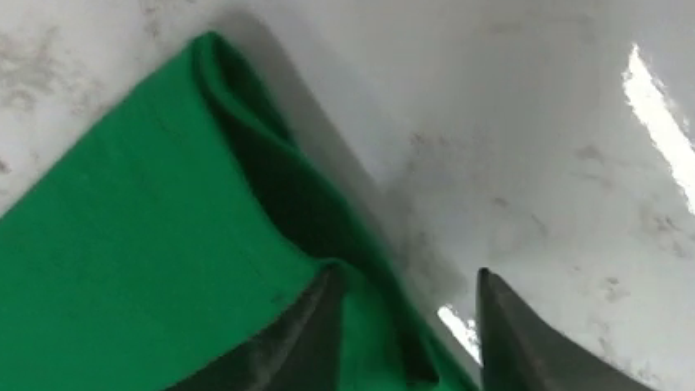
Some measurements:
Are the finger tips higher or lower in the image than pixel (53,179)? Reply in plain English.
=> The finger tips are lower in the image.
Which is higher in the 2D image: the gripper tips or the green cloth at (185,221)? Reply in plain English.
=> The green cloth at (185,221) is higher in the 2D image.
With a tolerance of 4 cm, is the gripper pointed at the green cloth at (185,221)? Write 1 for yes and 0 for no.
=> 0
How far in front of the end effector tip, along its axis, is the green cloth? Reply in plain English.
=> Roughly 2.5 cm ahead of the tips.
